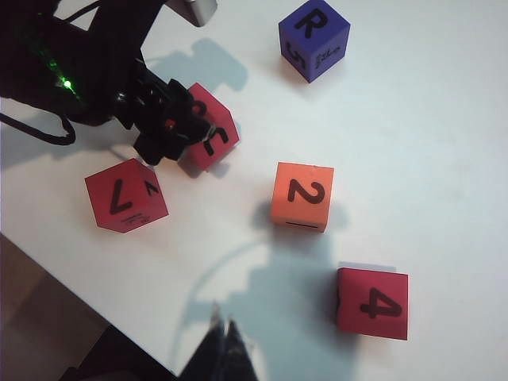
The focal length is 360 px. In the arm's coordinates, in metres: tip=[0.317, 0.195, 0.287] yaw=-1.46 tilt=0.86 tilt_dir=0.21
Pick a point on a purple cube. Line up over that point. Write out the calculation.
Purple cube: at (314, 32)
Going straight down, the gripper lands at: (281, 310)
Gap right in the picture ≈ 0.034 m
Gap up in the picture ≈ 0.260 m
Picture right, in the arm's axes = (cos(yaw), sin(yaw)) = (cos(-1.46), sin(-1.46)) = (0.111, -0.994)
Picture up, in the arm's axes = (-sin(yaw), cos(yaw)) = (0.994, 0.111)
Move = gap right · picture right + gap up · picture up = 0.034 · (0.111, -0.994) + 0.260 · (0.994, 0.111) = (0.262, -0.005) m
Target = tip + move = (0.317, 0.195) + (0.262, -0.005) = (0.579, 0.190) m
Length of the move = √(0.262² + (-0.005)²) = 0.262 m
Lined up before the move (within 0.02 m)? 0.262 ≥ 0.02, so no
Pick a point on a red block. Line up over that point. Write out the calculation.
Red block: at (124, 192)
Going straight down, the gripper lands at: (281, 310)
Gap right in the picture ≈ -0.143 m
Gap up in the picture ≈ 0.101 m
Picture right, in the arm's axes = (cos(yaw), sin(yaw)) = (cos(-1.46), sin(-1.46)) = (0.111, -0.994)
Picture up, in the arm's axes = (-sin(yaw), cos(yaw)) = (0.994, 0.111)
Move = gap right · picture right + gap up · picture up = -0.143 · (0.111, -0.994) + 0.101 · (0.994, 0.111) = (0.085, 0.153) m
Target = tip + move = (0.317, 0.195) + (0.085, 0.153) = (0.402, 0.348) m
Length of the move = √(0.085² + 0.153²) = 0.175 m
Lined up before the move (within 0.02 m)? 0.175 ≥ 0.02, so no
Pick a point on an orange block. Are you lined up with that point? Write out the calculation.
Orange block: at (302, 190)
Going straight down, the gripper lands at: (281, 310)
Gap right in the picture ≈ 0.021 m
Gap up in the picture ≈ 0.102 m
Picture right, in the arm's axes = (cos(yaw), sin(yaw)) = (cos(-1.46), sin(-1.46)) = (0.111, -0.994)
Picture up, in the arm's axes = (-sin(yaw), cos(yaw)) = (0.994, 0.111)
Move = gap right · picture right + gap up · picture up = 0.021 · (0.111, -0.994) + 0.102 · (0.994, 0.111) = (0.104, -0.010) m
Target = tip + move = (0.317, 0.195) + (0.104, -0.010) = (0.421, 0.185) m
Length of the move = √(0.104² + (-0.010)²) = 0.104 m
Lined up (within 0.02 m)? 0.104 ≥ 0.02, so no
